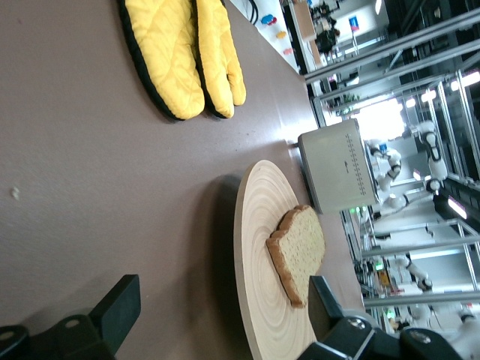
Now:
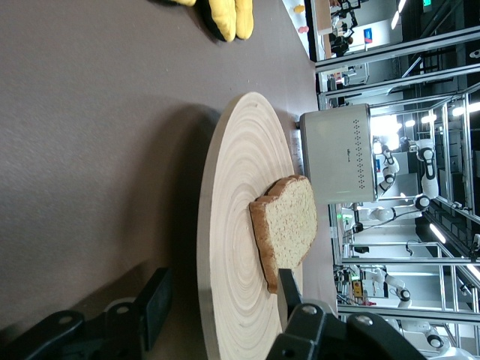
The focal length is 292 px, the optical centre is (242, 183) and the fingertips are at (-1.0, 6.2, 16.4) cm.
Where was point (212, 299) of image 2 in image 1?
[253, 328]
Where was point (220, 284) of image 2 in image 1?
[255, 314]
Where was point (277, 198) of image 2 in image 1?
[287, 231]
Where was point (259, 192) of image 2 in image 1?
[272, 228]
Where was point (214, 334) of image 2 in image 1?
[259, 352]
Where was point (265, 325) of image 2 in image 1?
[293, 334]
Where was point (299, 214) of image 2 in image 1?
[308, 238]
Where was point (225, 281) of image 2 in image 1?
[258, 310]
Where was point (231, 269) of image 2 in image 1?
[260, 298]
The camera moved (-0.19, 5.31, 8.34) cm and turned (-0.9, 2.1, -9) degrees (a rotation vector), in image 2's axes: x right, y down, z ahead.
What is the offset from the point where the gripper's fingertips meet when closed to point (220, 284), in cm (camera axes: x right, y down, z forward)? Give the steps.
In image 1: (255, 314)
Lens distortion: small
Without the rotation = (255, 314) rotated by (0.9, -2.1, 9) degrees = (224, 308)
Shift in y = 308 - 284 = 24 px
Pixels from centre = 308 - 183 = 125 px
Depth = (focal length * move down - pixels from centre * move ahead) / shift = (292 * 5.31 - 125 * 8.34) / 24 = (1550.52 - 1042.5) / 24 = 508.02 / 24 = 21.2 cm
Right of the camera = (x - centre x) * depth / focal length = (220 - 242) * 21.2 / 292 = -1.6 cm
Down from the camera = (y - centre y) * depth / focal length = (284 - 183) * 21.2 / 292 = 7.3 cm
From the fingertips = (right, down, depth) - fingertips = (-1.6, 7.3, 21.2) - (-1.0, 6.2, 16.4) = (-0.6, 1.1, 4.8) cm
Would closing now pinch that exact spot? no
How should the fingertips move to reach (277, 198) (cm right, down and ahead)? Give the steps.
In image 1: (287, 231)
Lens distortion: small
Without the rotation = (287, 231) rotated by (0.9, -2.1, 9) degrees = (268, 232)
Shift in y = 232 - 198 = 34 px
Pixels from centre = 232 - 183 = 49 px
Depth = (focal length * move down - pixels from centre * move ahead) / shift = (292 * 5.31 - 49 * 8.34) / 34 = (1550.52 - 408.66) / 34 = 1141.86 / 34 = 33.6 cm
Right of the camera = (x - centre x) * depth / focal length = (277 - 242) * 33.6 / 292 = 4.0 cm
Down from the camera = (y - centre y) * depth / focal length = (198 - 183) * 33.6 / 292 = 1.7 cm
From the fingertips = (right, down, depth) - fingertips = (4.0, 1.7, 33.6) - (-1.0, 6.2, 16.4) = (5.0, -4.5, 17.2) cm
Would closing now pinch that exact spot? no
